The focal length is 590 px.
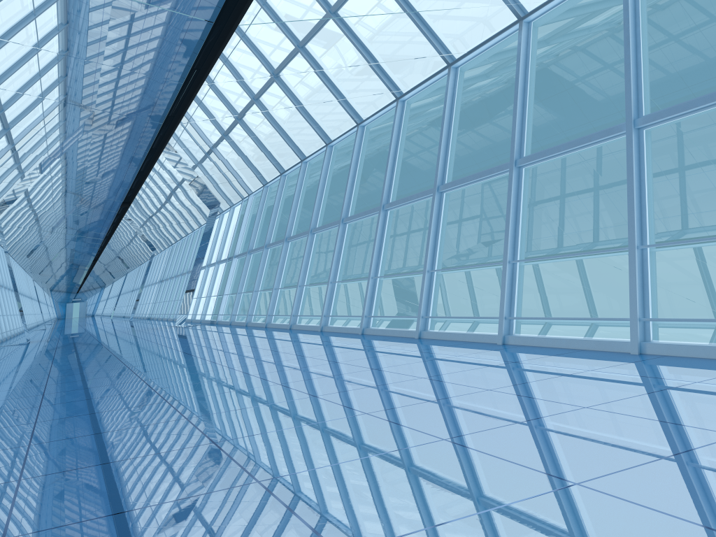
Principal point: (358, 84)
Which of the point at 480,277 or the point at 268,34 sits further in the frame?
the point at 480,277

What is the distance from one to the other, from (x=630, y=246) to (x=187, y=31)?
5.11 m

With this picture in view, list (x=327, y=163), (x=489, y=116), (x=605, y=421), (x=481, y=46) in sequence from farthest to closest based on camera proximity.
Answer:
(x=489, y=116) > (x=327, y=163) > (x=481, y=46) > (x=605, y=421)

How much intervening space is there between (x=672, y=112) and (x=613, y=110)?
5114 centimetres

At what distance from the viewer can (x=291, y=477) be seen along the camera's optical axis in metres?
2.73

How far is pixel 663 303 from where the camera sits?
158 ft

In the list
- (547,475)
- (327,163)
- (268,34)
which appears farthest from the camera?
(327,163)

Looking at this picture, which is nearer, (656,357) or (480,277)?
(656,357)

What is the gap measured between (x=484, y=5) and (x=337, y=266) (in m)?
7.32

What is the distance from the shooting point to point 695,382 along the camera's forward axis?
3.98 meters

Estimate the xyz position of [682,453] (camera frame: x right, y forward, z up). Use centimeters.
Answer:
(141, 257, -160)

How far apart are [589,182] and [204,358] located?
4658 cm

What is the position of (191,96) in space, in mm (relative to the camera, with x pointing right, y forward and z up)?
(-2486, 8827, -181)

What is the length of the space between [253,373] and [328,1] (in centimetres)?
419

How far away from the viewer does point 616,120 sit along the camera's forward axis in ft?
174

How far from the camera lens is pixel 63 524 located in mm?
2393

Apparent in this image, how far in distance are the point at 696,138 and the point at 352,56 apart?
180ft

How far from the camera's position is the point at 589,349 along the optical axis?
19.6 ft

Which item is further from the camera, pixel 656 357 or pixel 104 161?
pixel 104 161

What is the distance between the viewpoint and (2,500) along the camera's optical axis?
2.77 metres

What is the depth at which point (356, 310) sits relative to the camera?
31734 mm

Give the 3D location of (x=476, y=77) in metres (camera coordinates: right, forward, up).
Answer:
(9.87, 49.30, 0.56)

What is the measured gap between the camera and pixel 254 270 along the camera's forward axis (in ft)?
111
